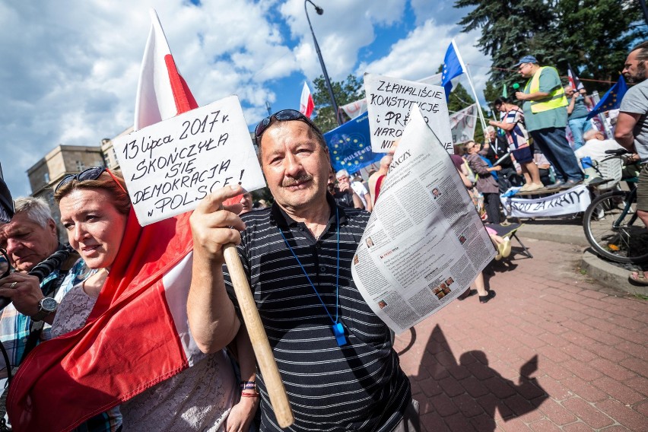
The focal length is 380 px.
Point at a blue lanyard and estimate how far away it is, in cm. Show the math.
Position in the image: (335, 322)
Opposite edges: (335, 207), (341, 345)
Size in the image = √((341 − 335)² + (345 − 207)²) = 138 px
Actual size ≈ 36.6 cm
Depth = focal length × actual size / size in the image = 380 × 36.6 / 138 = 100.8 cm
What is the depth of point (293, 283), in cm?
104.7
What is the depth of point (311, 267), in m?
1.067
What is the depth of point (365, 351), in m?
1.007
